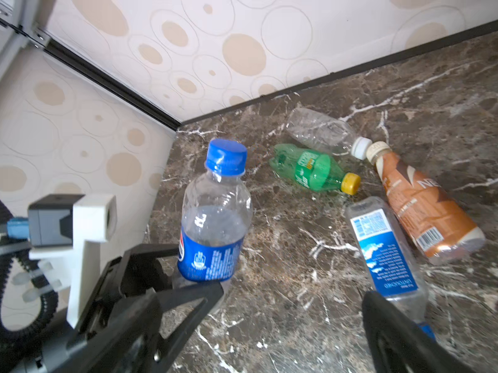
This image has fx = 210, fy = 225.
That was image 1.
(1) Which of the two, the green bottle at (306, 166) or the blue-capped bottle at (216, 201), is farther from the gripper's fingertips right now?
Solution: The green bottle.
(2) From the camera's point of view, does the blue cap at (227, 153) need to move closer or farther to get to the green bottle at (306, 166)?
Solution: Farther.
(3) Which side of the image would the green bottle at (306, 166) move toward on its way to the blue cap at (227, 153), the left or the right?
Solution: Left.
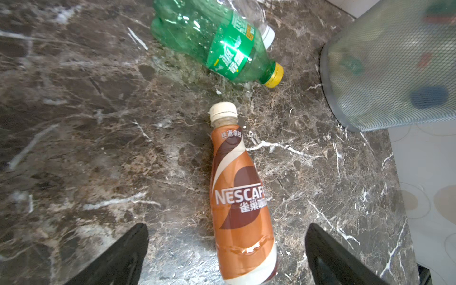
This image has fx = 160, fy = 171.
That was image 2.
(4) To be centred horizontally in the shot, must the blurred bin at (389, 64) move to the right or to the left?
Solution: Left.
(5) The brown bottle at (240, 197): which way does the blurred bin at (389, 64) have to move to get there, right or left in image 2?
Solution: Left.
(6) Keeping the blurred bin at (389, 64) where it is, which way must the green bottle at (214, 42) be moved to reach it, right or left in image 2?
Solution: Right.
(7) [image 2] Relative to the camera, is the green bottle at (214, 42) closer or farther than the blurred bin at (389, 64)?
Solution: Closer.
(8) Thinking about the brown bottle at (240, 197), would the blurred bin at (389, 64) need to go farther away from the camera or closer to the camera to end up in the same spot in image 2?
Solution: Closer.
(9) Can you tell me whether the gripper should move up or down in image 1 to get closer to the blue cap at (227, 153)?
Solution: Up.
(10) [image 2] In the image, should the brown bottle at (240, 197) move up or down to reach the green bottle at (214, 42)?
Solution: Up.
